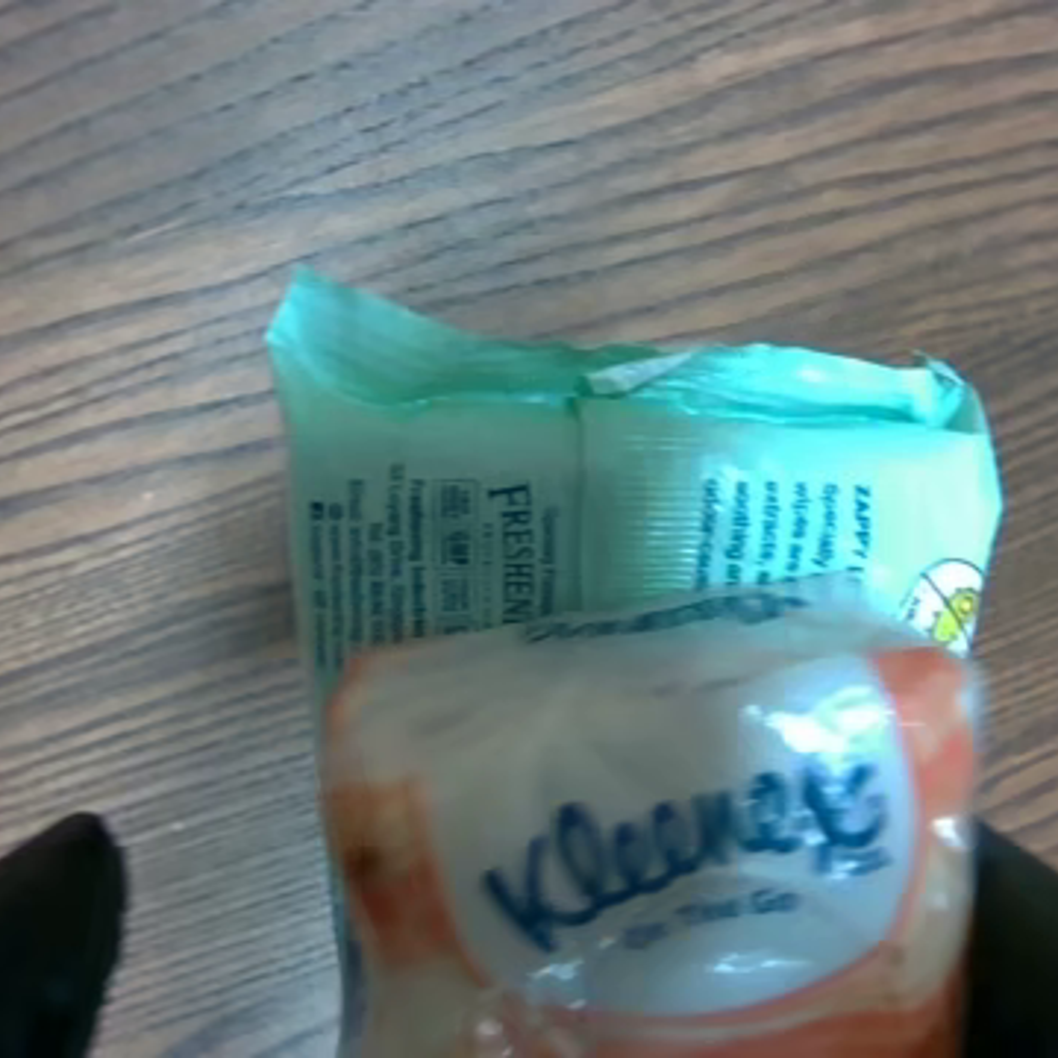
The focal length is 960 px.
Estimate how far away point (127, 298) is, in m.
0.18
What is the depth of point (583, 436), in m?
0.09
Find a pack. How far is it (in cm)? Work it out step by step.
Position in the image: (636, 589)
Edge pixels: (289, 483), (987, 438)
Size in pixels = √((987 - 289)² + (483 - 438)²) = 699 px
Actual size ≈ 7.1 cm
Distance = focal length × actual size / size in pixels = 960 × 7.1 / 699 = 9.8 cm
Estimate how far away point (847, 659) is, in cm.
7.7
